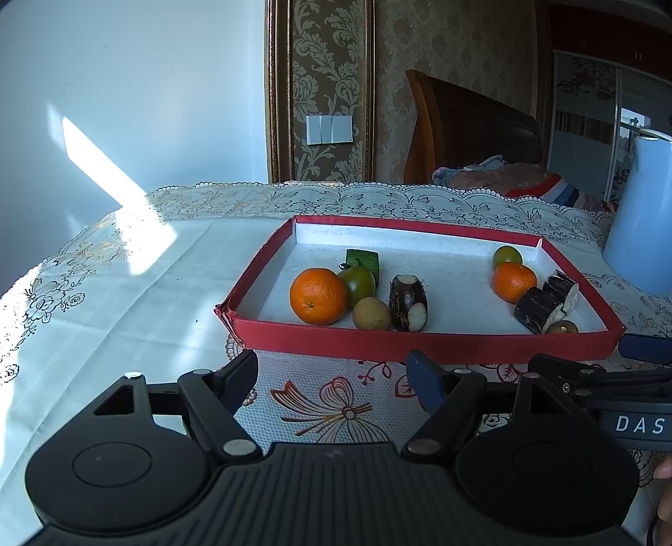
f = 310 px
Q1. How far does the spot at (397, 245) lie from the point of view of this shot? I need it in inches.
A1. 14.0 inches

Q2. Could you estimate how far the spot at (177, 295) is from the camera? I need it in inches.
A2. 10.8 inches

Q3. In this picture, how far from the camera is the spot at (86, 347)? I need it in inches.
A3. 7.9 inches

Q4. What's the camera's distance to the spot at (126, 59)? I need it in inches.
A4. 19.7 inches

